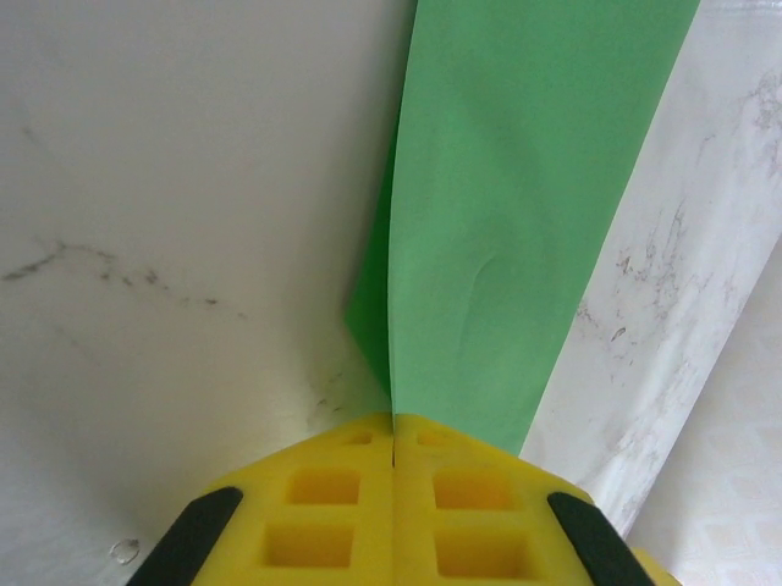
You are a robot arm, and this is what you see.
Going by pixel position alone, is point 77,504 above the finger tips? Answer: No.
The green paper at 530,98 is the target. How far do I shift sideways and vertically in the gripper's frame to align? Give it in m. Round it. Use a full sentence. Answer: The sideways and vertical offset from the gripper's axis to the green paper at 530,98 is 0.03 metres to the right and 0.06 metres up.
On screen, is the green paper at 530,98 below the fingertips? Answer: No.
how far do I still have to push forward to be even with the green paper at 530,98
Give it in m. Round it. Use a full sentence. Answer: The along-axis distance from the fingertips to the green paper at 530,98 works out to 0.04 metres.
